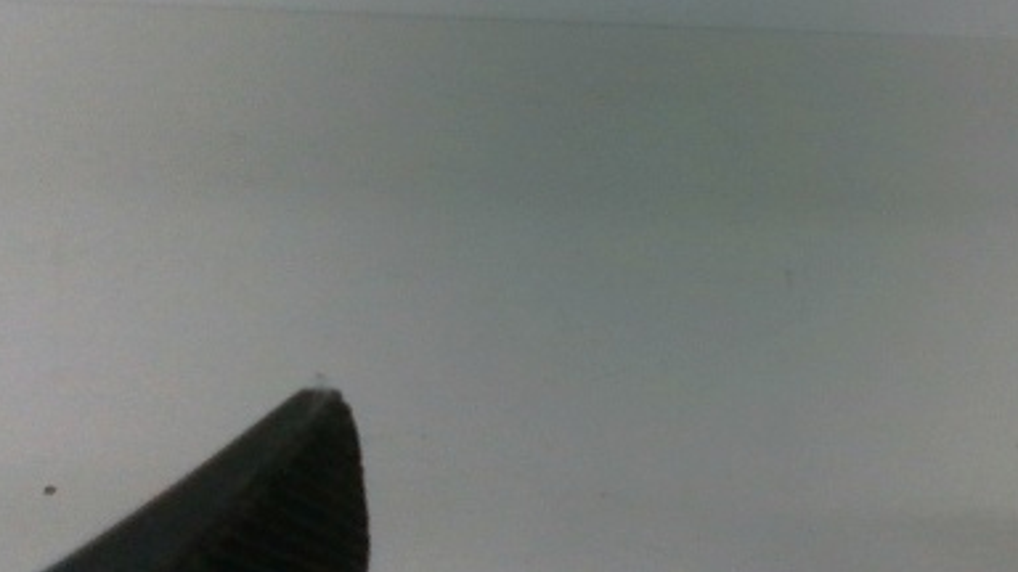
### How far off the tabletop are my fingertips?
6.7 inches

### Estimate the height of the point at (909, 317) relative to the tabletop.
0.0 inches

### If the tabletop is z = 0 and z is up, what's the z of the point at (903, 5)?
0.6 inches

